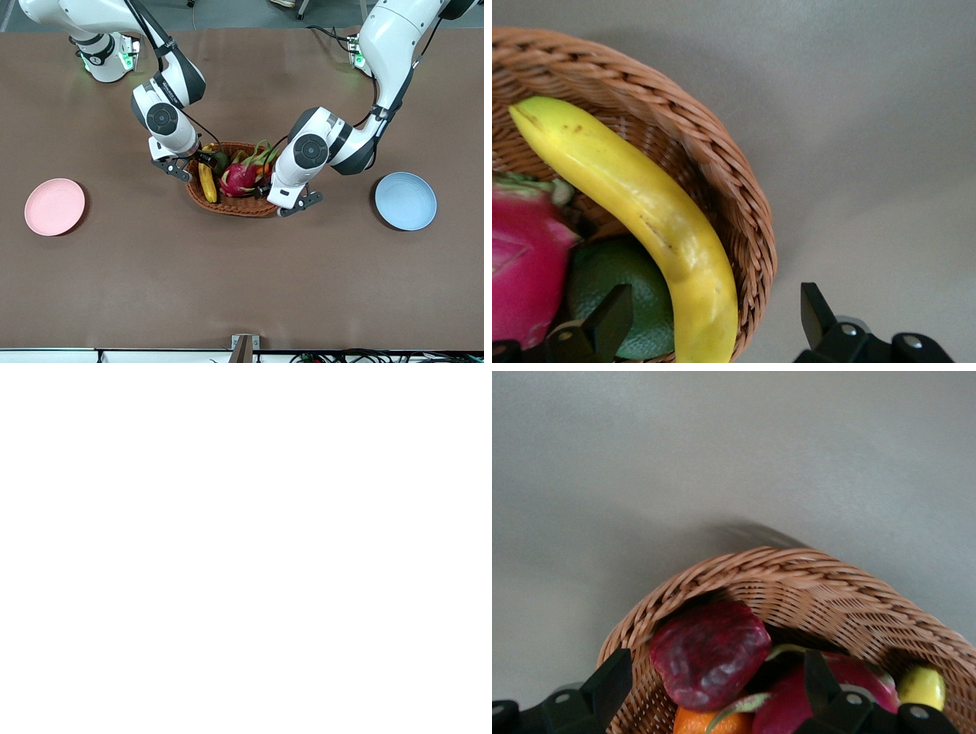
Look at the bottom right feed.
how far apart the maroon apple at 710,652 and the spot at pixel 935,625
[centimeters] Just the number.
15
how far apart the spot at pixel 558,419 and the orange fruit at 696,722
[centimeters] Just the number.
24
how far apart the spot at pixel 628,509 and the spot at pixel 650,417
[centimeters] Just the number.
7
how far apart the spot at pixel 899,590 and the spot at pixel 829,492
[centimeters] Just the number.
11
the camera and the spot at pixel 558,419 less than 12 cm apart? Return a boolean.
false
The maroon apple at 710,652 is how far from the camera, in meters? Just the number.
0.18
